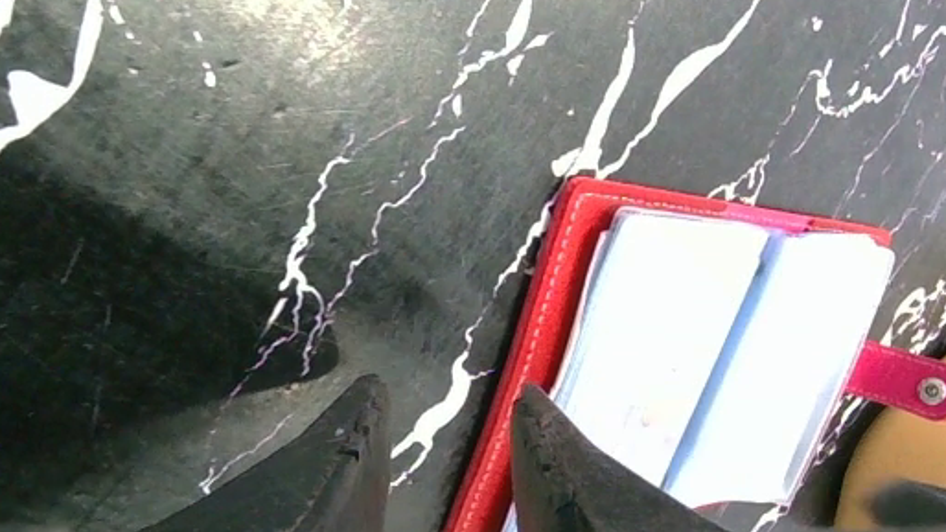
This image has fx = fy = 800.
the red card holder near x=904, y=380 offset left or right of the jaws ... Right 158 mm
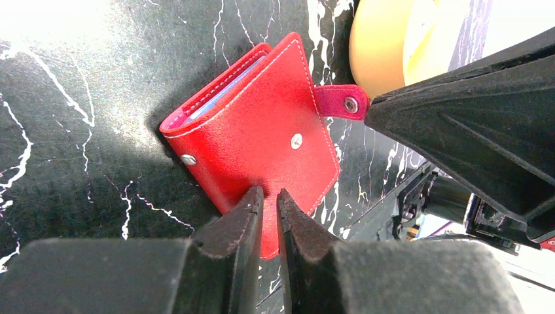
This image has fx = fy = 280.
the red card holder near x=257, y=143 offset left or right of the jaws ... Left 5 mm
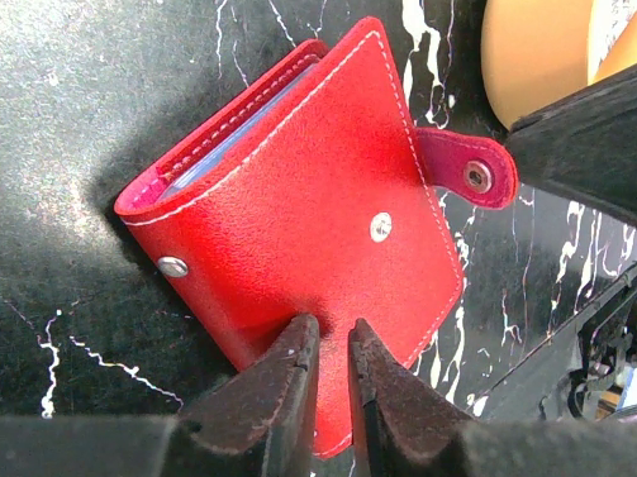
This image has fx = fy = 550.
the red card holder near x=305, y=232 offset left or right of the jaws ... Left 6 mm
